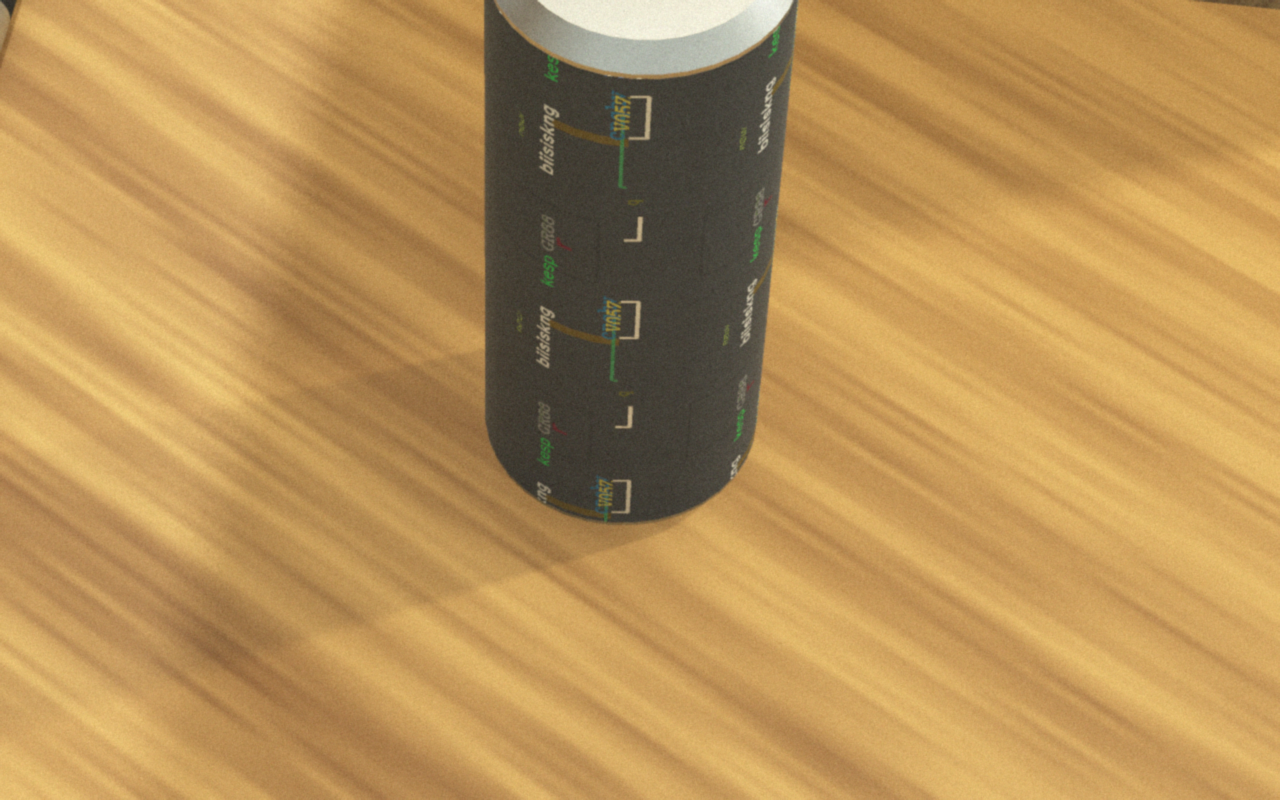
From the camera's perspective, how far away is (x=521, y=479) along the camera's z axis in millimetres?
669

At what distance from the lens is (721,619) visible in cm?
66.0

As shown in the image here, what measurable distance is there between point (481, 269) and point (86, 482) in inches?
3.66

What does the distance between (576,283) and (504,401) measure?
5.1 centimetres

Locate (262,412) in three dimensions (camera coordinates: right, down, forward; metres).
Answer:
(-0.074, 0.002, 0.686)

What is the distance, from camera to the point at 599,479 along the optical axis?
656 millimetres

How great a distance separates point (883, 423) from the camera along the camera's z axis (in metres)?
0.69

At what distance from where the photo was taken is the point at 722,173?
593 mm

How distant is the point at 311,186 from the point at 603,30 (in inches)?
6.58

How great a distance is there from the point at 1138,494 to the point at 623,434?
10.7cm

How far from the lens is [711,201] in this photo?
59.7cm

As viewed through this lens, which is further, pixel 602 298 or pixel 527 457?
pixel 527 457

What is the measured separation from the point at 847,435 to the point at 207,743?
14.1 cm

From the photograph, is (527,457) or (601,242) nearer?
(601,242)

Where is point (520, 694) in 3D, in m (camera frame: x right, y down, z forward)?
(-0.022, 0.055, 0.648)

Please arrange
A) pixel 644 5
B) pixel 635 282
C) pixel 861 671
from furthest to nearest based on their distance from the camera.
pixel 861 671, pixel 635 282, pixel 644 5

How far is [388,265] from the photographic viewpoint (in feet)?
2.33

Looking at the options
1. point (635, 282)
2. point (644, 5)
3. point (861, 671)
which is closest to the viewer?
point (644, 5)

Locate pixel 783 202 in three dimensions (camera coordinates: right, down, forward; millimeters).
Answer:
(30, -41, 723)

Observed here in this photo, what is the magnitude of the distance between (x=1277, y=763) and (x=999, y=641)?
2.21 inches

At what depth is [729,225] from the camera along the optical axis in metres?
0.61

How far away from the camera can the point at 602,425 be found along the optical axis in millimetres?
643
